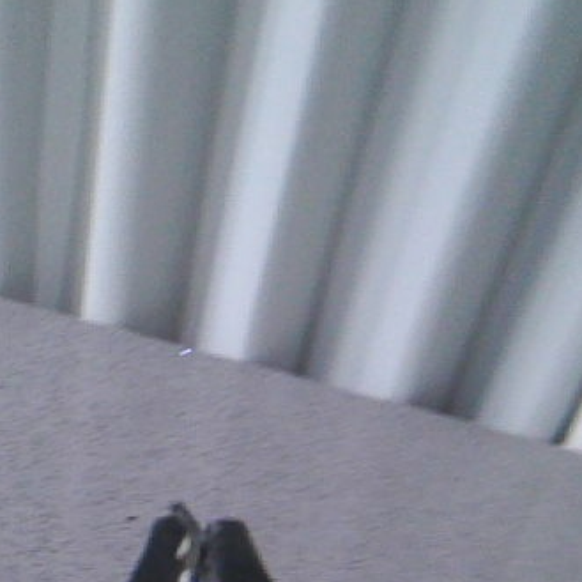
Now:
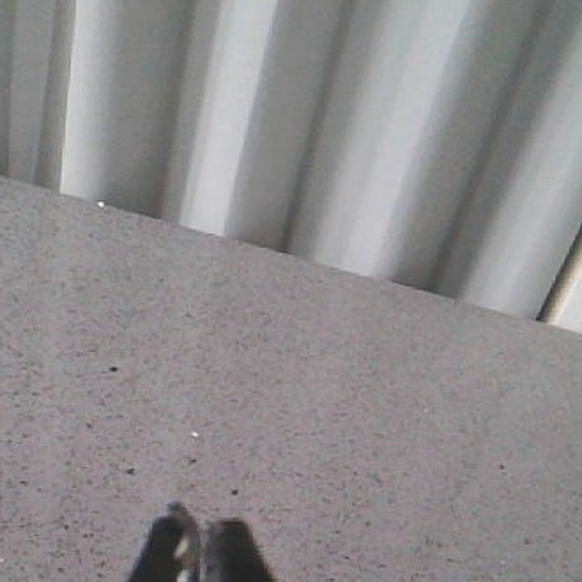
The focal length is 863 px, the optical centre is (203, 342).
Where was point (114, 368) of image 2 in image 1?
[132, 517]
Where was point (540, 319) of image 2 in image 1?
[558, 442]
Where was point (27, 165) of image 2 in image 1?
[52, 291]
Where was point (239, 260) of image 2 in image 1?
[257, 388]
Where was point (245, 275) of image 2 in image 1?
[261, 403]
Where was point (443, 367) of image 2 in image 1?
[459, 501]
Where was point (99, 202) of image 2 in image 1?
[122, 329]
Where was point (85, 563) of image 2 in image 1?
out of view
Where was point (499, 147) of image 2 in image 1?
[510, 277]
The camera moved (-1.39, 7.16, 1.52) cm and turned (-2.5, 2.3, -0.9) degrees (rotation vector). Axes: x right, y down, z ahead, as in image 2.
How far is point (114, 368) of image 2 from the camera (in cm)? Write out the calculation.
In image 1: (132, 517)
Lens distortion: small
Corrected for the turn = (132, 517) rotated by (2.5, -2.3, 0.9) degrees = (95, 477)
Disparity in y = 477 - 368 = 109 px
Pixels from centre = 477 - 342 = 135 px
Depth = (focal length · move down - pixels from centre · move ahead) / disparity = (863 · 7.16 - 135 · 1.52) / 109 = (6179.08 - 205.2) / 109 = 5973.88 / 109 = 54.8 cm
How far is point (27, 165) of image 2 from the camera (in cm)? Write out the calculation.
In image 1: (52, 291)
Lens distortion: small
Corrected for the turn = (52, 291) rotated by (2.5, -2.3, 0.9) degrees = (17, 250)
Disparity in y = 250 - 165 = 85 px
Pixels from centre = 250 - 342 = -92 px
Depth = (focal length · move down - pixels from centre · move ahead) / disparity = (863 · 7.16 - (-92) · 1.52) / 85 = (6179.08 - (-139.84)) / 85 = 6318.92 / 85 = 74.3 cm
